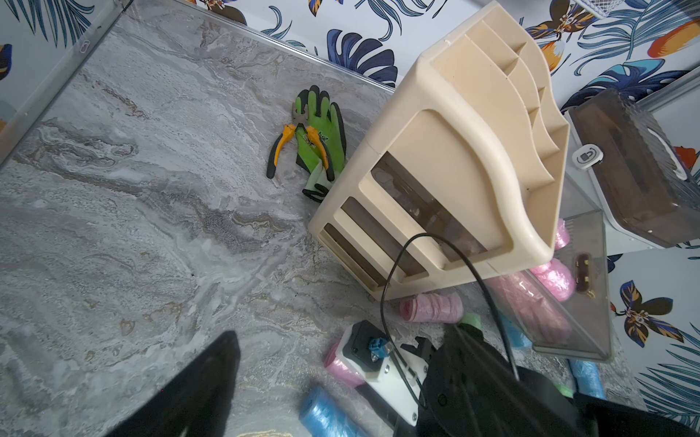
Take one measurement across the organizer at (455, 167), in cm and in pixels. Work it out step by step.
Real size ~ 15.3 cm
Edge pixels: (381, 112), (555, 231)
Apparent size = sqrt((555 - 381)**2 + (231 - 112)**2) = 211 px
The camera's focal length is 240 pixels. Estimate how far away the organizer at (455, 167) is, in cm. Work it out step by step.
Distance from the camera = focal length * real size / apparent size = 240 * 15.3 / 211 = 17.4 cm
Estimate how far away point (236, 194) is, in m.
0.361
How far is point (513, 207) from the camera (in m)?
0.161
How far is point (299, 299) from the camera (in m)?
0.337
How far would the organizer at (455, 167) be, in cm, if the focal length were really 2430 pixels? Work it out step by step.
Distance from the camera = focal length * real size / apparent size = 2430 * 15.3 / 211 = 176.2 cm
